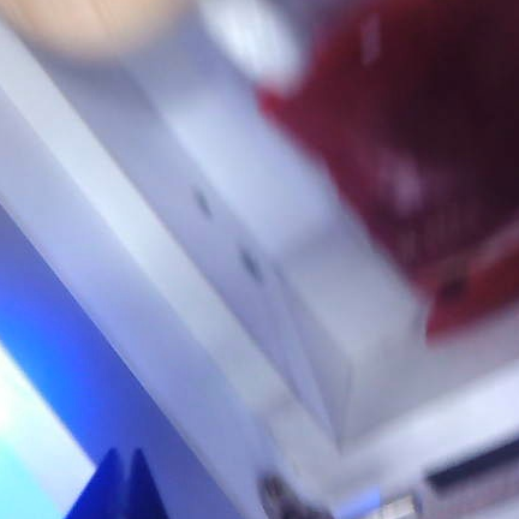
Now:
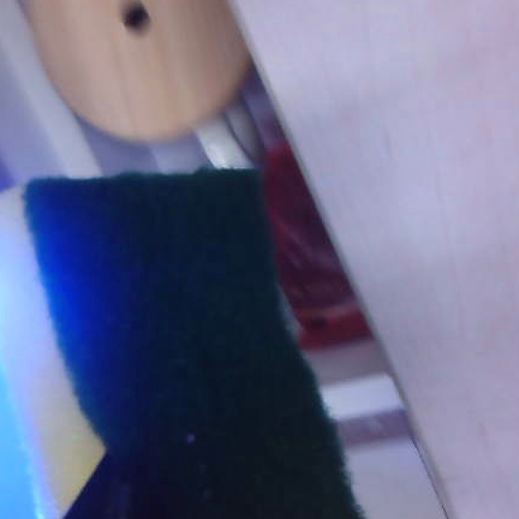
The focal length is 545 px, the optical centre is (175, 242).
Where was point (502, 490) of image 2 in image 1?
out of view
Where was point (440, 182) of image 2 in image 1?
out of view
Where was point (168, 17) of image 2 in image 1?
out of view
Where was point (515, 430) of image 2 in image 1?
out of view
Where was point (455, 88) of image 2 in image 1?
out of view
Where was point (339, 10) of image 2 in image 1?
out of view
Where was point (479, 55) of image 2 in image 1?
out of view
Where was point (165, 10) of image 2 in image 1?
out of view
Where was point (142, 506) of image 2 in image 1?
on the gripper
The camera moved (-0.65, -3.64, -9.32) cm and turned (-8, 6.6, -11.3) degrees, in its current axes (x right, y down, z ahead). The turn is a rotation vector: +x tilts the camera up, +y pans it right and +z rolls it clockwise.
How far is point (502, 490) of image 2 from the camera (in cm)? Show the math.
In image 1: out of view, so can't triangulate
Depth by eye ≈ 15.2 cm
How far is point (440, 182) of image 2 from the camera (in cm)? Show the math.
In image 1: out of view, so can't triangulate
Depth by eye ≈ 13.4 cm
